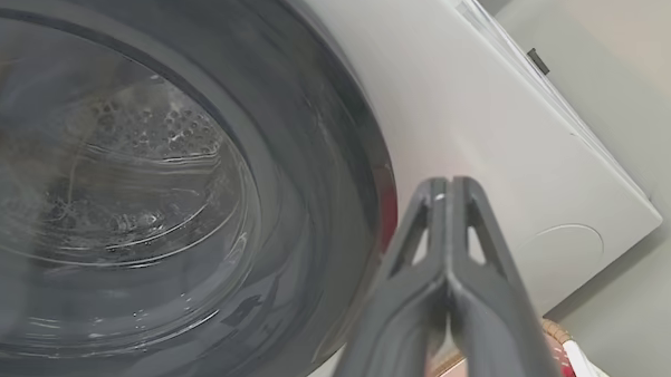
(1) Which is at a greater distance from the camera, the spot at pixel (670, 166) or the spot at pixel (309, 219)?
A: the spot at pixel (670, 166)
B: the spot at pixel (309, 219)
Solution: A
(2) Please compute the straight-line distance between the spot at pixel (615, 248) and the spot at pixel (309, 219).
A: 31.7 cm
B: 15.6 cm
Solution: A
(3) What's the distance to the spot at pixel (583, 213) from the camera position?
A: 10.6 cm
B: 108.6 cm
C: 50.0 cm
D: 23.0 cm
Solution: C
